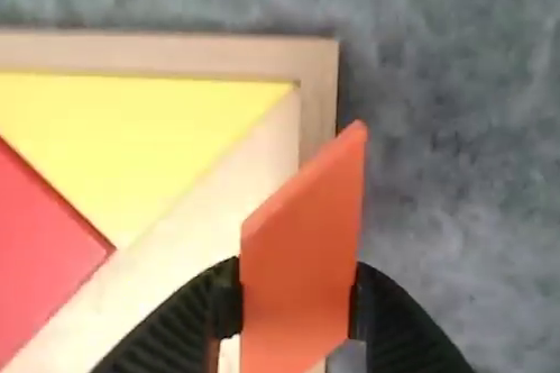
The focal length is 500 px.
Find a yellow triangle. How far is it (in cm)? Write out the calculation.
Location: (121, 134)
Endpoints: (111, 241), (117, 74)
Span in pixels = √((117 - 111)² + (241 - 74)²) = 167 px
Real span ≈ 4.8 cm
Depth = focal length × real span / span in pixels = 500 × 4.8 / 167 = 14.4 cm
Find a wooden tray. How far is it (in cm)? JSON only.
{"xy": [319, 73], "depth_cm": 13.3}
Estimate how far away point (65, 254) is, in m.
0.150
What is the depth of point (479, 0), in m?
0.134
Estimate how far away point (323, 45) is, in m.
0.132
